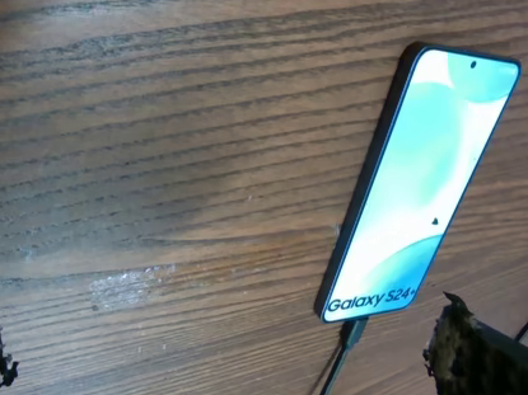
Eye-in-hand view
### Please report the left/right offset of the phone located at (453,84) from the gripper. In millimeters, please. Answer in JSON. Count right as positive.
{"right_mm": 116}

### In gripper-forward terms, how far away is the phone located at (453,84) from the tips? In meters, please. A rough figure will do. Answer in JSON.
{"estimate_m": 0.12}

